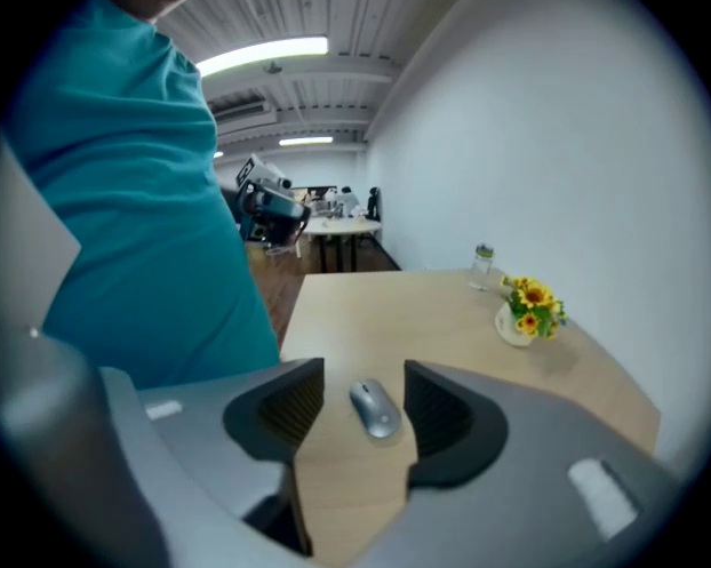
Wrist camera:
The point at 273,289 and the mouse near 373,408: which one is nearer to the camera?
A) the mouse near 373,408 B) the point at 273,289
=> A)
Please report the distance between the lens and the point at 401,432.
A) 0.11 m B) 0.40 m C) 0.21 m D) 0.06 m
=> C)
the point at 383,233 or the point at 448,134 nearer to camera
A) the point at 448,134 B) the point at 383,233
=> A)
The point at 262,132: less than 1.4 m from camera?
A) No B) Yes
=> A)
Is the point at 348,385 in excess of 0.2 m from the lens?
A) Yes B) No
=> A)
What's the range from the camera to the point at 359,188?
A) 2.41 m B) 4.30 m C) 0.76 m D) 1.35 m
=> B)
